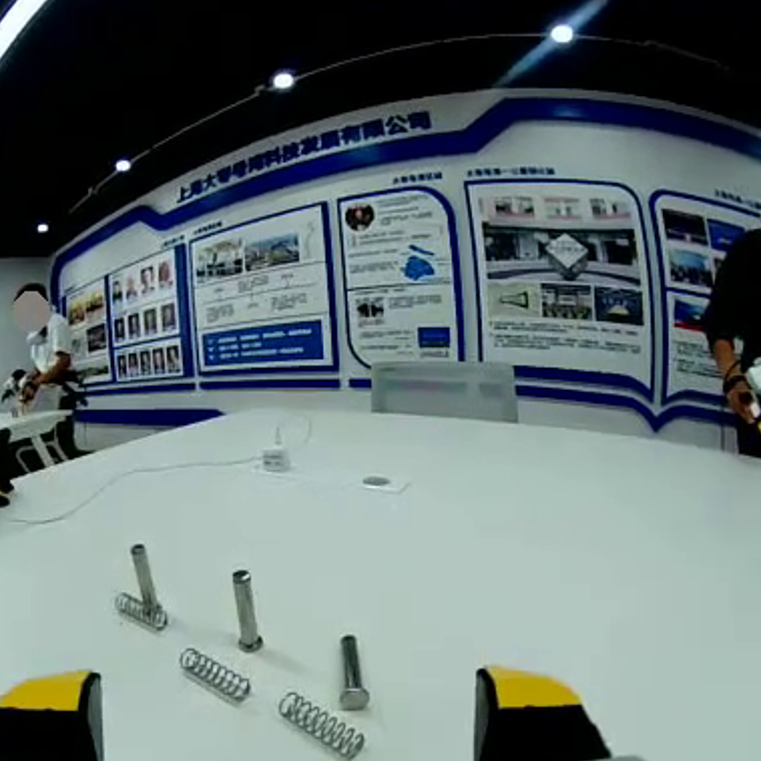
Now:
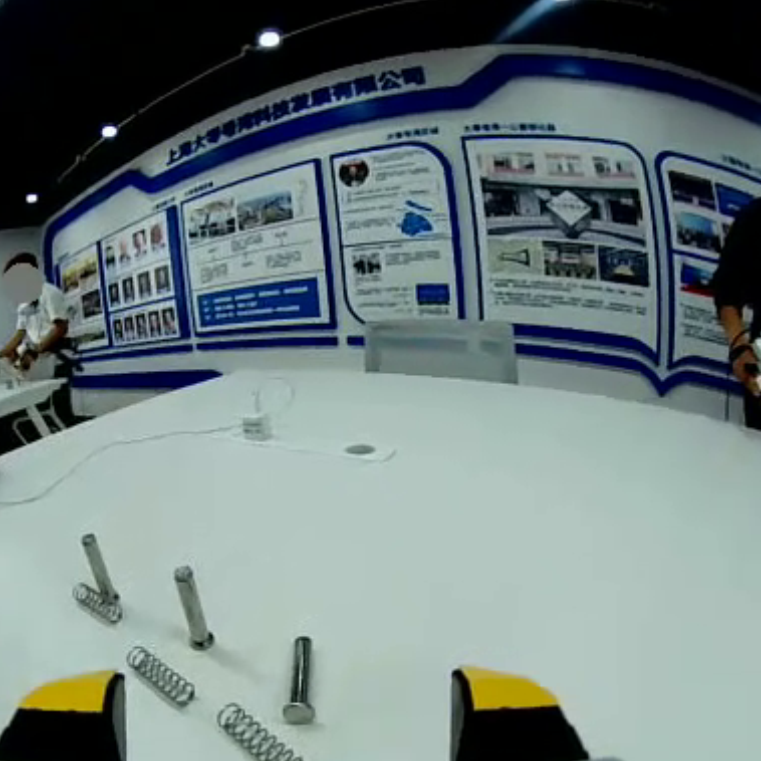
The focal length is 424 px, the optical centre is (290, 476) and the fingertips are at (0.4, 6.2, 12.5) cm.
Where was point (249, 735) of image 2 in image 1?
[311, 720]
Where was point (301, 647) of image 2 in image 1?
[347, 645]
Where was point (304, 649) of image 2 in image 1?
[350, 647]
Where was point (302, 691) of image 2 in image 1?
[354, 681]
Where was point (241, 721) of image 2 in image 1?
[302, 708]
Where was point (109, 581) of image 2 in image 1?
[153, 591]
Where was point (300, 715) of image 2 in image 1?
[358, 700]
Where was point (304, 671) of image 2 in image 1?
[353, 665]
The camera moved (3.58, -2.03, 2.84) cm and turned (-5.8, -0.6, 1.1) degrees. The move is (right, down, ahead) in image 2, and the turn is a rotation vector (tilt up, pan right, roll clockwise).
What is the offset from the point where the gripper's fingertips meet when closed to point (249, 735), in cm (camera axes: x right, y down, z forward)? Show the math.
Match in image 1: (311, 720)
Lens distortion: too large to triangulate
Depth by eye ~ 18.9 cm
Right of the camera ~ -2.1 cm
Down from the camera ~ 13.4 cm
From the fingertips = (right, down, depth) - fingertips = (-2.1, 13.4, 18.9) - (0.4, 6.2, 12.5) = (-2.5, 7.2, 6.4) cm
Between the fingers? no
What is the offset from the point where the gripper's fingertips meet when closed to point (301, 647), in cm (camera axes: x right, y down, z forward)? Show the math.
Match in image 1: (347, 645)
Lens distortion: too large to triangulate
Depth by eye ~ 23.6 cm
Right of the camera ~ 0.6 cm
Down from the camera ~ 10.1 cm
From the fingertips = (right, down, depth) - fingertips = (0.6, 10.1, 23.6) - (0.4, 6.2, 12.5) = (0.2, 3.9, 11.1) cm
Between the fingers? no
